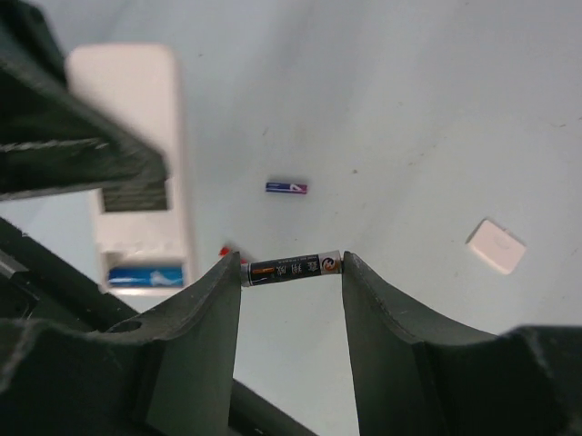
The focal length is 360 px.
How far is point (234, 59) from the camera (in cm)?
39.0
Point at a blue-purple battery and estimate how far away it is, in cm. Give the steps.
Position in the image: (122, 276)
Edge pixels: (108, 277), (183, 277)
Span in the image = 183 - 108 = 75 px
Physical span ≈ 4.3 cm
Distance from the camera = focal length · physical span / span in the image = 360 · 4.3 / 75 = 20.6 cm
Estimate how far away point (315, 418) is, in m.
0.355
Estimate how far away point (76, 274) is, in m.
0.393
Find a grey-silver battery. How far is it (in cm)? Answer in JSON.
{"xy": [289, 268], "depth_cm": 14.9}
